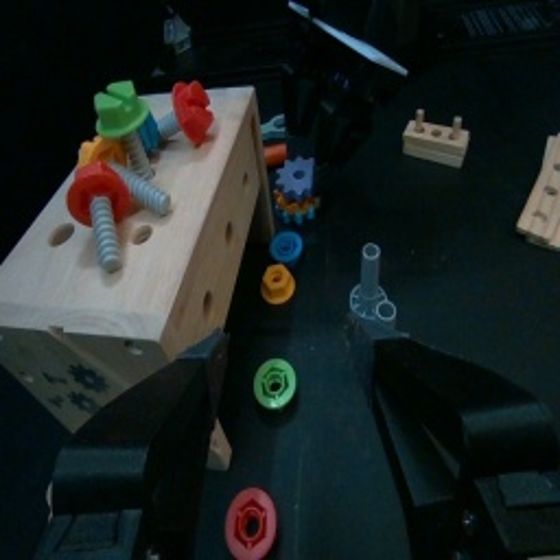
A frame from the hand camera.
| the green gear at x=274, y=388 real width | 3.1 cm. |
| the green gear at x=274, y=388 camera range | 26.1 cm. |
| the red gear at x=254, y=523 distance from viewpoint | 21.3 cm. |
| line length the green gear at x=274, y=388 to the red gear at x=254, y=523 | 7.2 cm. |
